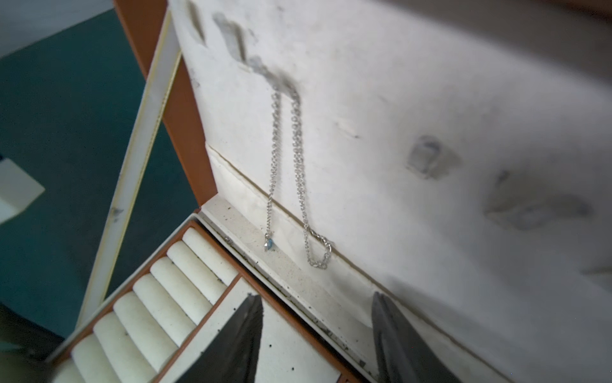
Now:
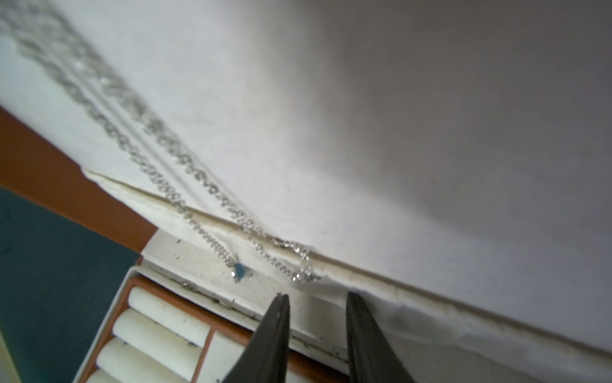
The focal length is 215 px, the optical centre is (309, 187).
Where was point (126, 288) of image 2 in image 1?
[185, 226]
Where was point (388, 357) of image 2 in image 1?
on the gripper
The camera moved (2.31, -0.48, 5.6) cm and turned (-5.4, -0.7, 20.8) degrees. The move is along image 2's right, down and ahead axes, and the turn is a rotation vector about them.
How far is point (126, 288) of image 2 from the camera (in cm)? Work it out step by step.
Match in image 1: (185, 226)
Lens distortion: small, but non-square pixels can throw off triangulation
Depth by eye: about 12.7 cm
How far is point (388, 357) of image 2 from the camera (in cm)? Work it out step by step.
Match in image 1: it moves with the camera, so can't triangulate
Depth by eye: about 6.3 cm
